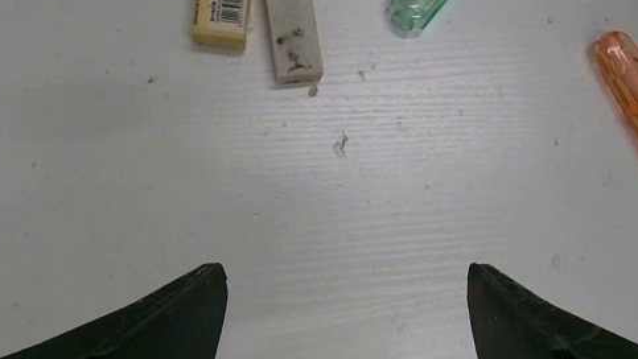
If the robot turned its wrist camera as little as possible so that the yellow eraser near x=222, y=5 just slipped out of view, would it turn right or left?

right

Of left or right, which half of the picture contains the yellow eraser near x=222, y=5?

left

